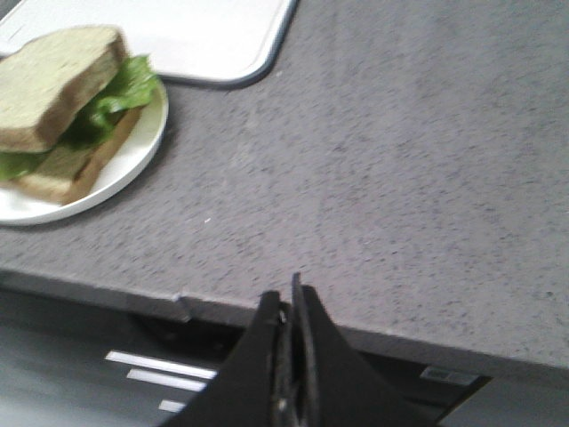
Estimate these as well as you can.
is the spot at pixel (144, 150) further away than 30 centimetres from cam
Yes
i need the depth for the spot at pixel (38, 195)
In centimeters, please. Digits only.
32
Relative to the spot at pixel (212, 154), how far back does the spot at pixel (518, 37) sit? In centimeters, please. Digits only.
7
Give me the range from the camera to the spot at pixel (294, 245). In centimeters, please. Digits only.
31
